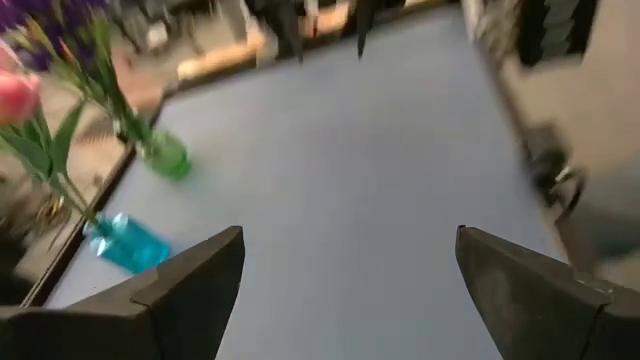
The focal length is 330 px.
If you spun the picture half a turn, which of the green leaf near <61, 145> or the blue vase near <123, 243> would sit higher in the frame?
The blue vase

Sorting objects by depth in ascending order, with depth measured from the camera, which comes last, the green leaf or the green vase near <163, 153>?
The green vase

If y counts upward from the bottom of the image, does min(y of the green leaf, y of the blue vase near <123, 243>) equal the y of the green leaf?
No

A helper must lay a rope straight from the camera to one object. Which requires the longest rope, the green vase near <163, 153> or the green leaf?
The green vase

Which way should a virtual pan shift the view, left or right, so that the green leaf drifts toward the centre?
Left

